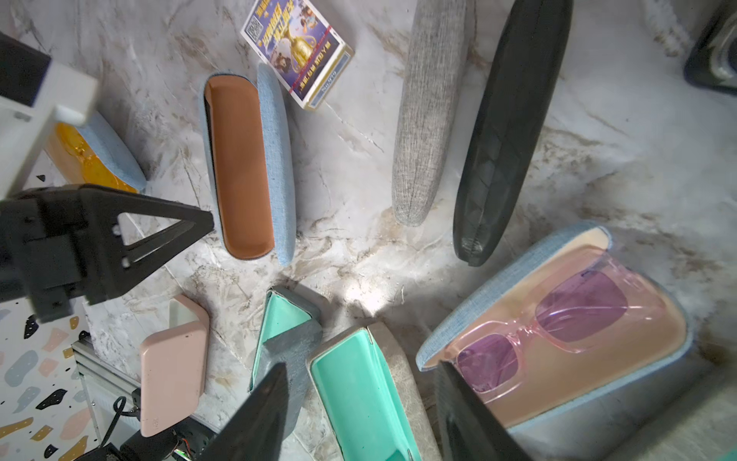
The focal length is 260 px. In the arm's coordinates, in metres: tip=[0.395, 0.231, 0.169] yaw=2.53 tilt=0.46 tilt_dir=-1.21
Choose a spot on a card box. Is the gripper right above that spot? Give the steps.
Card box: pixel (298, 52)
Spot straight below the gripper: (429, 254)
Offset right in the picture ≈ -0.110 m
Offset up in the picture ≈ 0.159 m
Picture right, in the arm's axes = (cos(yaw), sin(yaw)) = (cos(2.53), sin(2.53)) = (-0.819, 0.574)
Picture up, in the arm's axes = (-sin(yaw), cos(yaw)) = (-0.574, -0.819)
Move = offset right × picture right + offset up × picture up = -0.110 × (-0.819, 0.574) + 0.159 × (-0.574, -0.819) = (-0.001, -0.193) m
Goal = tip + move = (0.395, 0.231) + (-0.001, -0.193) = (0.394, 0.038) m
Length of the move = √((-0.001)² + (-0.193)²) = 0.193 m
Lined up (within 0.02 m)? 0.193 ≥ 0.02, so no
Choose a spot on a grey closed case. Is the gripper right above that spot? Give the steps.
Grey closed case: pixel (430, 120)
Spot straight below the gripper: (429, 254)
Offset right in the picture ≈ 0.005 m
Offset up in the picture ≈ 0.097 m
Picture right, in the arm's axes = (cos(yaw), sin(yaw)) = (cos(2.53), sin(2.53)) = (-0.819, 0.574)
Picture up, in the arm's axes = (-sin(yaw), cos(yaw)) = (-0.574, -0.819)
Move = offset right × picture right + offset up × picture up = 0.005 × (-0.819, 0.574) + 0.097 × (-0.574, -0.819) = (-0.060, -0.077) m
Goal = tip + move = (0.395, 0.231) + (-0.060, -0.077) = (0.335, 0.154) m
Length of the move = √((-0.060)² + (-0.077)²) = 0.098 m
Lined up (within 0.02 m)? 0.098 ≥ 0.02, so no
